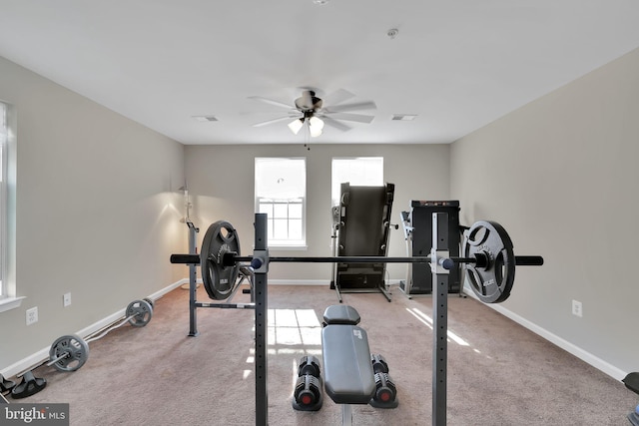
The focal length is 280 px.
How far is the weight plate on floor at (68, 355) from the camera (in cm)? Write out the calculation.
Edges: (49, 353), (89, 353)
Actual span ≈ 30.5 cm
Span in the image = 89 − 49 = 40 px
Depth = focal length × actual span / span in the image = 280 × 30.5 / 40 = 213.5 cm
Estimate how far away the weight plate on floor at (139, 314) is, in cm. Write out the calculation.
Edges: (139, 299), (139, 327)
Actual span ≈ 29.1 cm
Span in the image = 327 − 299 = 28 px
Depth = focal length × actual span / span in the image = 280 × 29.1 / 28 = 291.0 cm
